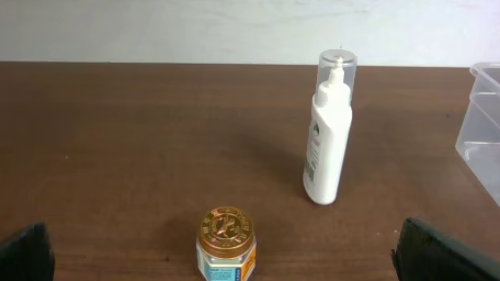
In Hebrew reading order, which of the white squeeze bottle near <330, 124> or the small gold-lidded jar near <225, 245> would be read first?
the white squeeze bottle
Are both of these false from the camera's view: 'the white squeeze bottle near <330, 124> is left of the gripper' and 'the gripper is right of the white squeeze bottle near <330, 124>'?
yes
